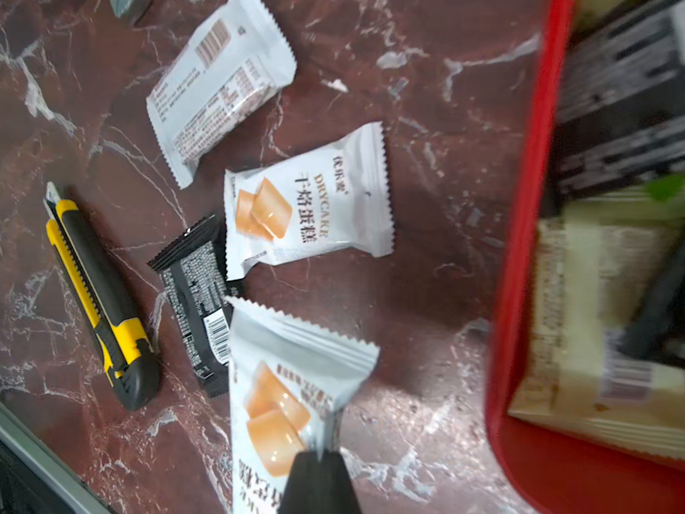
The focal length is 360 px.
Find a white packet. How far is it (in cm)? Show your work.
Pixel: (233, 65)
Edge pixels: (156, 135), (273, 18)
Apparent size = sqrt((273 - 156)^2 + (135 - 18)^2) = 165 px
True size: about 8.7 cm
Depth = focal length * true size / apparent size = 360 * 8.7 / 165 = 19.0 cm
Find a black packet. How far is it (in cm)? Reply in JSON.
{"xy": [190, 264], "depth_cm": 20.1}
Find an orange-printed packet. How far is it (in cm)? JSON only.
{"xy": [297, 368], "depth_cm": 9.9}
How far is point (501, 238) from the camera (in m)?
0.15
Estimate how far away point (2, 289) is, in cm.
31.4
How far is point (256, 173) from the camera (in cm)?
18.0
